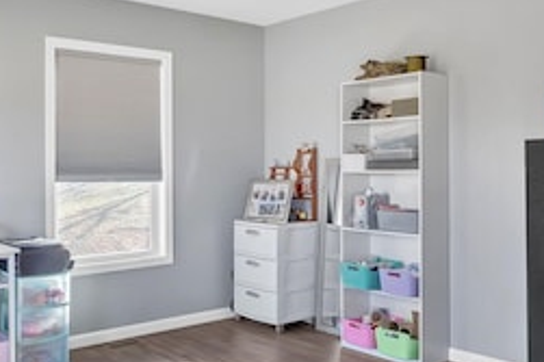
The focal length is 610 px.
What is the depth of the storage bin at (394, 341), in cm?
407.4
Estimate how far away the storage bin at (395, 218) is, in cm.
423.2
